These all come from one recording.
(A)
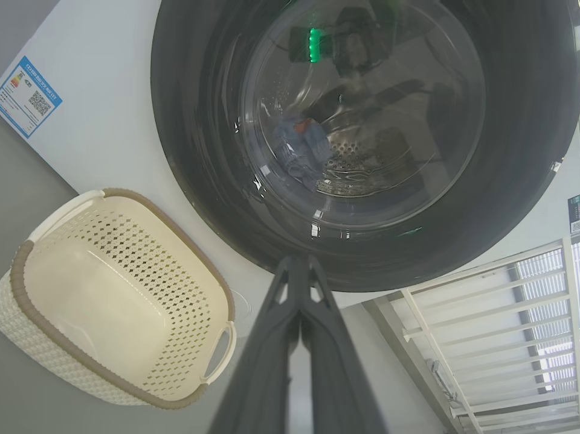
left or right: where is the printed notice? left
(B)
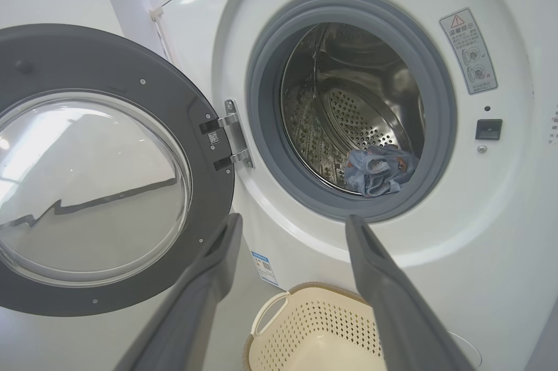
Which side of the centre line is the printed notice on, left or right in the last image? right
